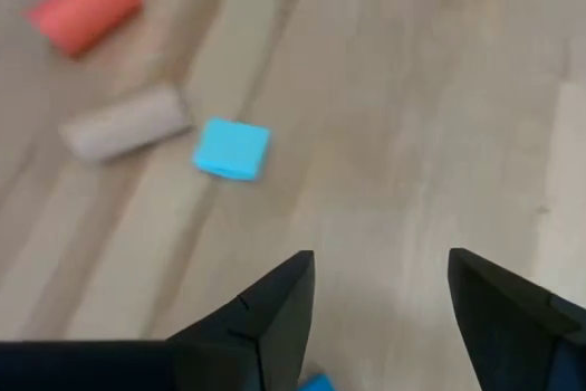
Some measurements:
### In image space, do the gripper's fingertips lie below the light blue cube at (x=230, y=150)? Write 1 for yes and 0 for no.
1

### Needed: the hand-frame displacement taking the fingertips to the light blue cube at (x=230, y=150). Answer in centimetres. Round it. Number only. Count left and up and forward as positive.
+7, +1, +10

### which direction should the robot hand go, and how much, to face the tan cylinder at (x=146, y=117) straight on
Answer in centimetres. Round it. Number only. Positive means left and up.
+12, +3

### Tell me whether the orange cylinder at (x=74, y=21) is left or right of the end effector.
left

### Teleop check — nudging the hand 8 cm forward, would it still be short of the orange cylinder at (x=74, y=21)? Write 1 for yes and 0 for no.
1

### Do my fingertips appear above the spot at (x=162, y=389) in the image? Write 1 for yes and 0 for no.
1

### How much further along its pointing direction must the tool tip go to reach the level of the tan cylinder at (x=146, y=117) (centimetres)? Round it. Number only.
10

